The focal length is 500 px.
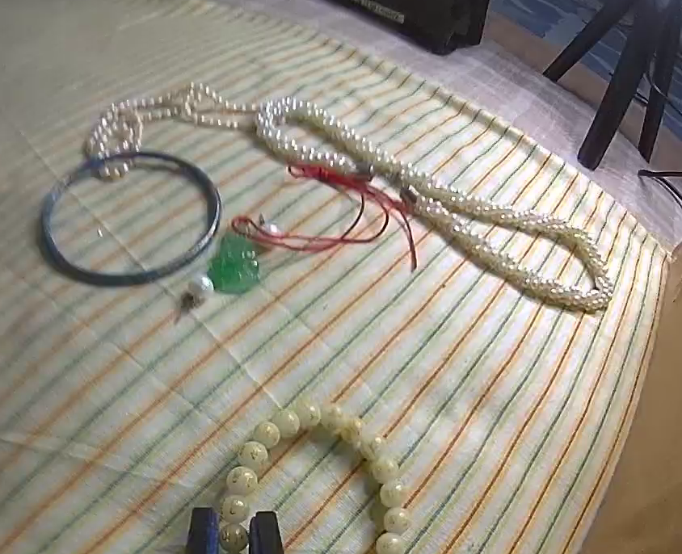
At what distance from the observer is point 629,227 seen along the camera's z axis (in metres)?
0.265

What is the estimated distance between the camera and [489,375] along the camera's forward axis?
17.1 centimetres

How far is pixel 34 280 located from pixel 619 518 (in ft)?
0.697

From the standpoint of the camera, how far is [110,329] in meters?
0.147

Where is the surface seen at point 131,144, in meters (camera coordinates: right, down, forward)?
(-0.090, -0.064, 0.206)

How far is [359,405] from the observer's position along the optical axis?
5.93 inches

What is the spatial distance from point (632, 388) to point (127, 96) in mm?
273

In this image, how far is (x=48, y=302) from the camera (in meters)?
0.148

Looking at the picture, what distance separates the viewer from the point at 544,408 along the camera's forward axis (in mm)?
168

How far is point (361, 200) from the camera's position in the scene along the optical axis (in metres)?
0.210

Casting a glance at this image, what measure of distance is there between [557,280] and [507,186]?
0.190ft

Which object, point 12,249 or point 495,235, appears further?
point 495,235

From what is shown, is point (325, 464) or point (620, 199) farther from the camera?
point (620, 199)

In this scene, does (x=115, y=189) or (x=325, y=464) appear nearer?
(x=325, y=464)

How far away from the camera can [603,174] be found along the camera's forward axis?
1.007 feet

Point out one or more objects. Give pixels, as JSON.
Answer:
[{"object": "bead bracelet", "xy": [334, 502]}]

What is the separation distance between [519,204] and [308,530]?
187 mm

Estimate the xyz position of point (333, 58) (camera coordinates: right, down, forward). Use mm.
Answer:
(2, -138, 293)
